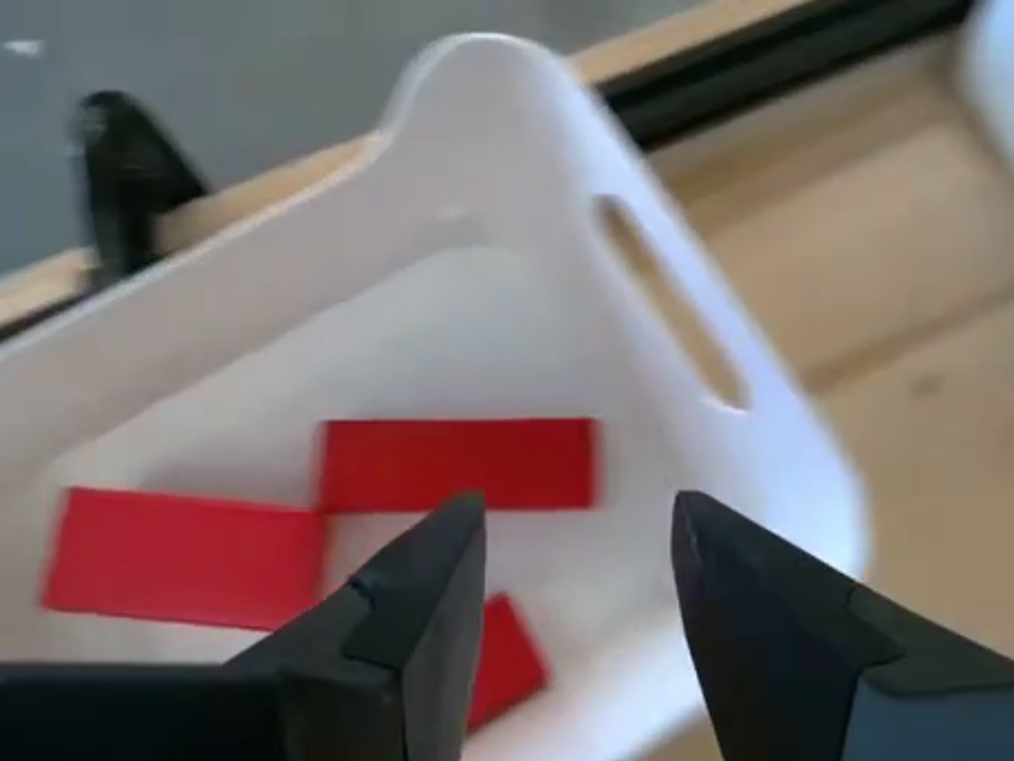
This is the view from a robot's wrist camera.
[request] I need the length of the red block located at <164, 559>. I need it in cm. Format: JSON
[reply] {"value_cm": 6.3}
[request] the red block located at <164, 559> broader than 5 cm
Format: JSON
[reply] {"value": false}
[request] Tell me: the red bar located at <512, 676> or the white bin located at <424, 294>, which is nearer the camera? Format: JSON
[reply] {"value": "red bar"}
